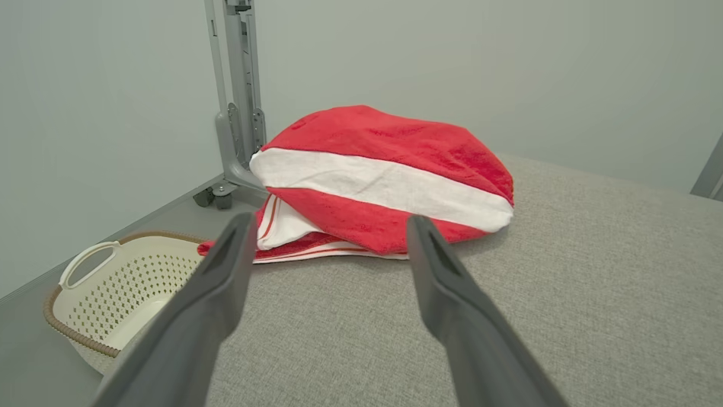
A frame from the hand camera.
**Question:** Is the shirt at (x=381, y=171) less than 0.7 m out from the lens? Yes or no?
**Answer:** Yes.

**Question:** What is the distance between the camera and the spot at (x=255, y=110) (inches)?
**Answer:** 39.6

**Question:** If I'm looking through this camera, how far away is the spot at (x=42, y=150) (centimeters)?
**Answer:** 57.5

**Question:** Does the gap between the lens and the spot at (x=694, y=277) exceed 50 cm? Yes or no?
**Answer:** No.

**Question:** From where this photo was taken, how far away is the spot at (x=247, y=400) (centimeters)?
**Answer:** 21.2

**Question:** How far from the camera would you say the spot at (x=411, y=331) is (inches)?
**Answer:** 9.9

